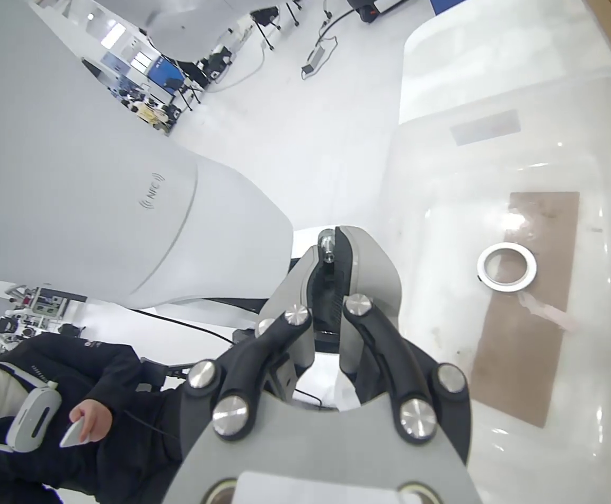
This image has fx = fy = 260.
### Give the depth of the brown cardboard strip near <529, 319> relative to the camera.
roughly 8.4 in

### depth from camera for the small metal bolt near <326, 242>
roughly 4.9 in

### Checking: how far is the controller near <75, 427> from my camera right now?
roughly 21.0 in

